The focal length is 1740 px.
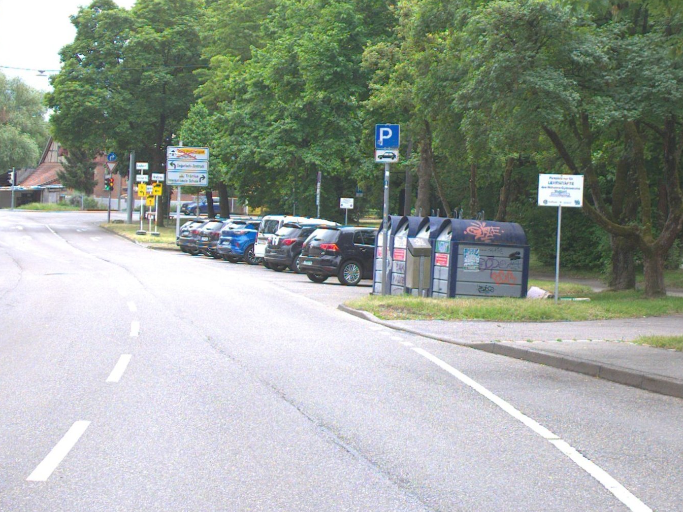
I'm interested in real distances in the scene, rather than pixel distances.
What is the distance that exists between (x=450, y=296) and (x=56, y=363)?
14545mm

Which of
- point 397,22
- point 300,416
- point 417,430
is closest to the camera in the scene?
point 417,430

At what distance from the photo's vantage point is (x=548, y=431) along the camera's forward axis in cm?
1281

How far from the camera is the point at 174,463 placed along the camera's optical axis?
36.0 feet

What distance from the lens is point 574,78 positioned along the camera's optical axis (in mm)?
27816

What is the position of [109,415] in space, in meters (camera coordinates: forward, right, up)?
(13.57, -1.81, -1.24)

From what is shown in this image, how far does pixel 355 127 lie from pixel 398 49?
824 inches

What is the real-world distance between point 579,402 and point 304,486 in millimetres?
5310

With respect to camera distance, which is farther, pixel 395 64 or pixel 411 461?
pixel 395 64

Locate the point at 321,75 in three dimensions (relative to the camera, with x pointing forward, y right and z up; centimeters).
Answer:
(5453, -62, 561)

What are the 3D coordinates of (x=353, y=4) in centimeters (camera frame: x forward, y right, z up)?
(5347, 37, 767)

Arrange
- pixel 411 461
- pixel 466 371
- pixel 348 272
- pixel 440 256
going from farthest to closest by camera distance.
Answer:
pixel 348 272, pixel 440 256, pixel 466 371, pixel 411 461

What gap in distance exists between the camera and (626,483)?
10280 mm

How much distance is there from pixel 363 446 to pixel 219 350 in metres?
8.48

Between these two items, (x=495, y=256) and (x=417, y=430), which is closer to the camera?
(x=417, y=430)

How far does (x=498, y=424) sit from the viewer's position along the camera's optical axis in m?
13.2

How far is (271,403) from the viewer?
573 inches

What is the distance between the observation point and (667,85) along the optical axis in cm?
2922

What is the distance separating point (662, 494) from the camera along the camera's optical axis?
995 cm

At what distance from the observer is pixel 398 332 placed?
23707mm

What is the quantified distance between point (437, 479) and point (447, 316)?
16.0 m

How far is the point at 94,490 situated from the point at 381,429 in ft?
11.2

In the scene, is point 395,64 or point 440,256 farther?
point 395,64
